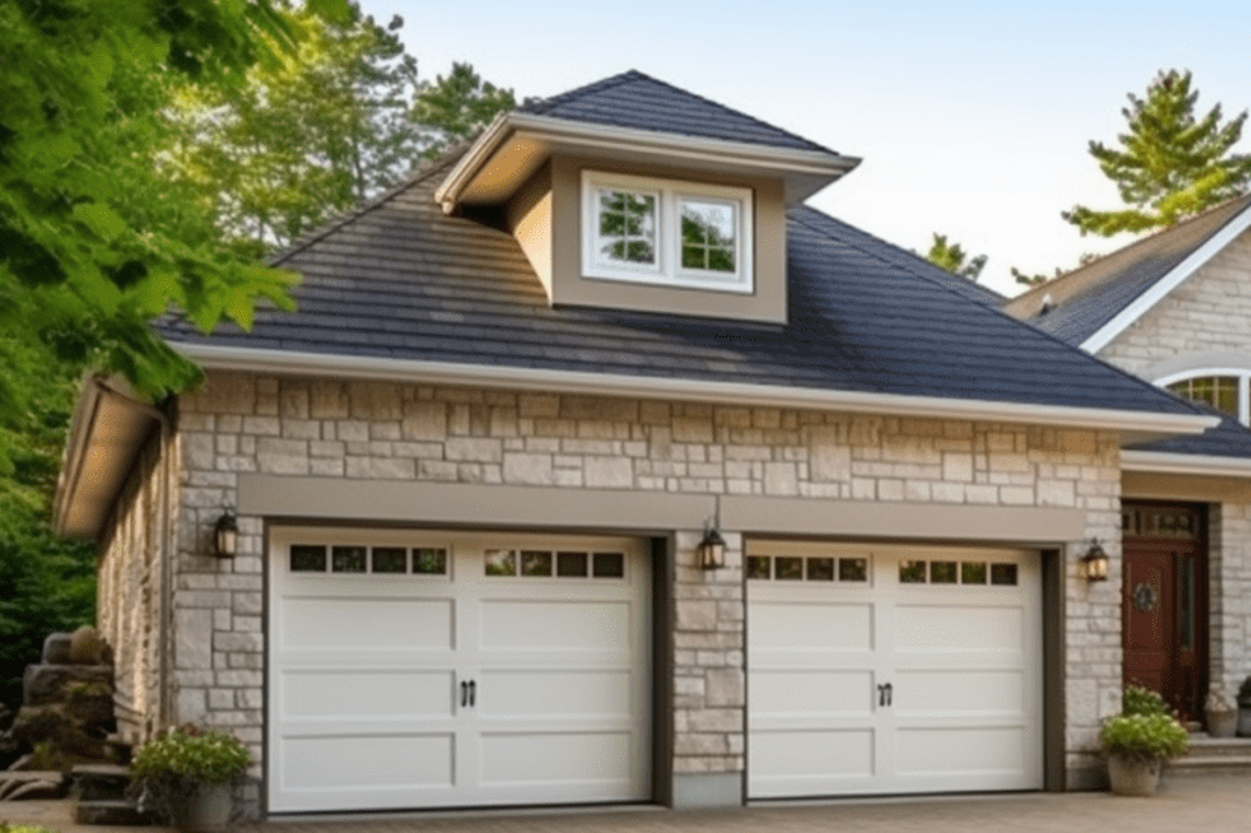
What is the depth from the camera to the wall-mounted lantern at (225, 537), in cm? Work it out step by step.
Edge pixels: (227, 512), (222, 558)
Physical size across the line of sight: about 34.4 cm
Apparent size = sqrt((227 - 222)^2 + (558 - 512)^2) = 46 px
Focal length: about 1830 px
Depth = focal length * physical size / apparent size = 1830 * 34.4 / 46 = 1368.5 cm
